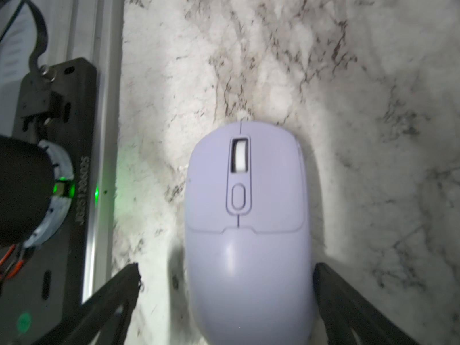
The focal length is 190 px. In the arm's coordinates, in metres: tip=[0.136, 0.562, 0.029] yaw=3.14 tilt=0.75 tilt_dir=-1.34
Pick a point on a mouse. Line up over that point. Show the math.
Mouse: pixel (244, 224)
Going straight down, the gripper lands at: (230, 281)
Error right in the picture: about 0.010 m
Error up in the picture: about 0.025 m
Picture right, in the arm's axes = (cos(yaw), sin(yaw)) = (cos(3.14), sin(3.14)) = (-1.000, 0.002)
Picture up, in the arm's axes = (-sin(yaw), cos(yaw)) = (-0.002, -1.000)
Move = error right * picture right + error up * picture up = 0.010 * (-1.000, 0.002) + 0.025 * (-0.002, -1.000) = (-0.010, -0.025) m
Goal = tip + move = (0.136, 0.562) + (-0.010, -0.025) = (0.126, 0.537) m
Distance to move = sqrt((-0.010)^2 + (-0.025)^2) = 0.027 m
Lined up to begin with (within 0.02 m)? 0.027 >= 0.02, so no
